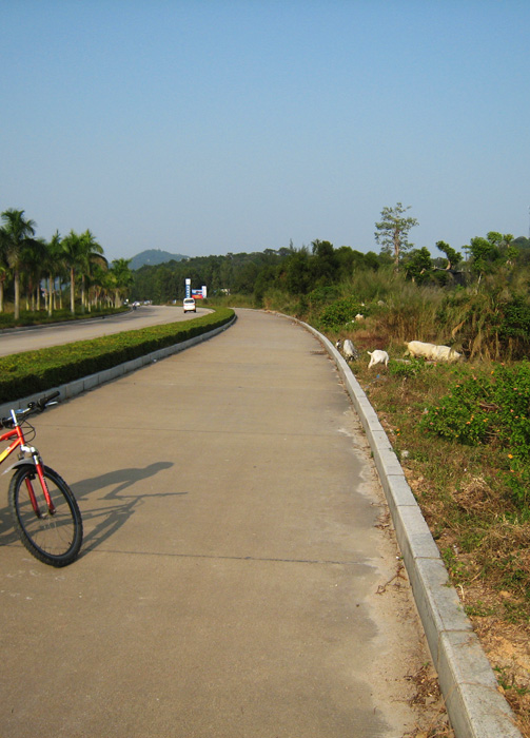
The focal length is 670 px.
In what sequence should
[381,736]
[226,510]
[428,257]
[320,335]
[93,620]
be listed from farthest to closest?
[428,257], [320,335], [226,510], [93,620], [381,736]

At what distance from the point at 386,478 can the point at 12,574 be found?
3.02 metres

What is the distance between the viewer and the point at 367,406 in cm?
909

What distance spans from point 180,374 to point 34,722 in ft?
36.4

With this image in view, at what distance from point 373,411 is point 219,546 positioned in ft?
14.6

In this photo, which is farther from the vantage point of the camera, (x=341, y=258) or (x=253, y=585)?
(x=341, y=258)

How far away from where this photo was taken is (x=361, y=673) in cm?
318

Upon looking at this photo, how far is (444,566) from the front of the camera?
12.5 ft

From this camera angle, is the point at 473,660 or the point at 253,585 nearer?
the point at 473,660

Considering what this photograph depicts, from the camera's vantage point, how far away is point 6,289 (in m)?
77.4

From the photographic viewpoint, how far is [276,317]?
46.4 meters

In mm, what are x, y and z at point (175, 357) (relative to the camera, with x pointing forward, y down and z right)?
(17312, -285, -2306)

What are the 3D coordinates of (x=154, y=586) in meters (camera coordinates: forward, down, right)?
(4.04, 1.31, -0.66)

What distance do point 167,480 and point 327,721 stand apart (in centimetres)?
360

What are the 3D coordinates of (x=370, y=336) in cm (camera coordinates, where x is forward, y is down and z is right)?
(1878, -90, 294)

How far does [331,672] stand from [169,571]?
143cm

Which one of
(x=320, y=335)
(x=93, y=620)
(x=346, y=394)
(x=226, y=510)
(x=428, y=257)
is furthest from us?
(x=428, y=257)

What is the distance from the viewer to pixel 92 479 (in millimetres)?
6129

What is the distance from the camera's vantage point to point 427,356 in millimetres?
13617

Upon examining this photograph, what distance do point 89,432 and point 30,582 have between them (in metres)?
4.09

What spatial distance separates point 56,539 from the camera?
173 inches

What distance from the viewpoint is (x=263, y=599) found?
3893mm

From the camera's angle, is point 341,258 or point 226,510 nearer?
point 226,510
